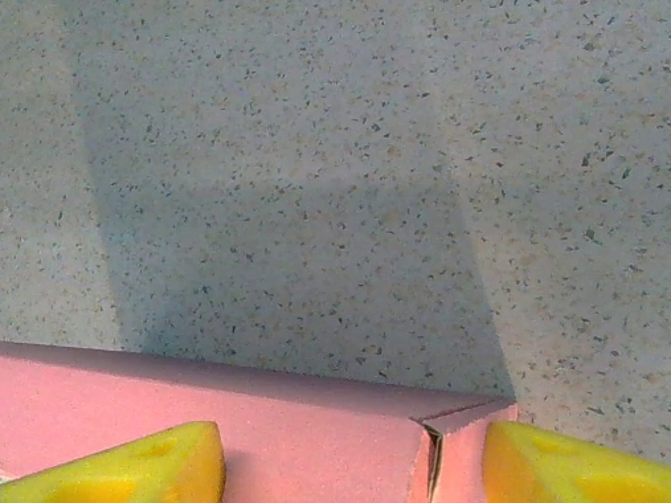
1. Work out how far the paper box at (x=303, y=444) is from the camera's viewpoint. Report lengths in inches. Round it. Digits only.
4
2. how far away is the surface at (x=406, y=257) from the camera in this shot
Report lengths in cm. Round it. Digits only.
24
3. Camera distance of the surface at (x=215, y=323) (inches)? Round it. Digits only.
11
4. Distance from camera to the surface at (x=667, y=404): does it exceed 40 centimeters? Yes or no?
No
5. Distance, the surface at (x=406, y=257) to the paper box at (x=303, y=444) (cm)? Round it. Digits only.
15
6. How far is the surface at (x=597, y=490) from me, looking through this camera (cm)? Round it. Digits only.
7
